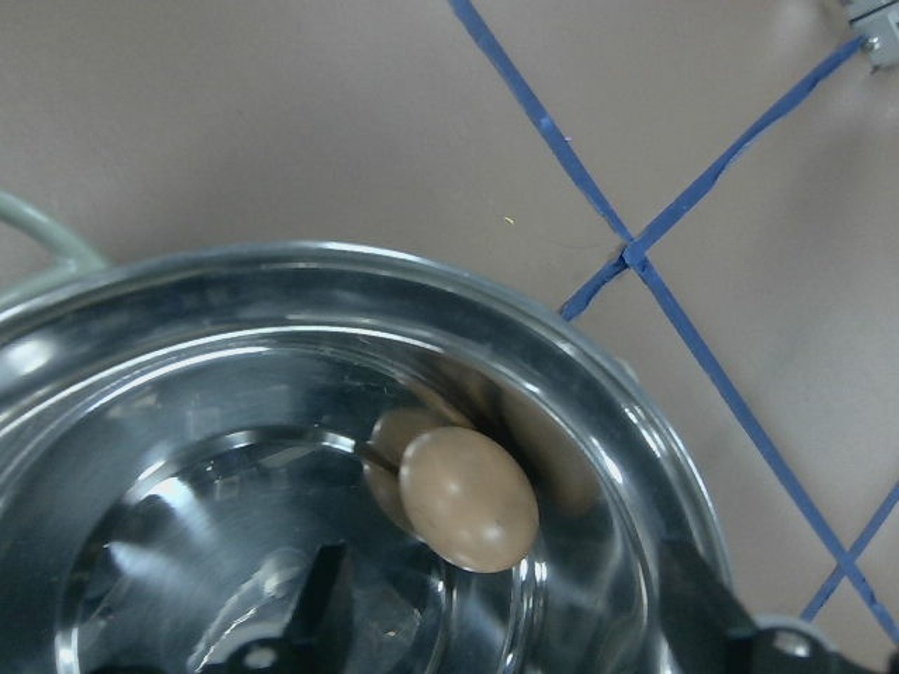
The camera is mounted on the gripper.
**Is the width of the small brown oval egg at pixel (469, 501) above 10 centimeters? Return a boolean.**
false

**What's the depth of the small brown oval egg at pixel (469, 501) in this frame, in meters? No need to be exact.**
Depth: 0.22 meters.

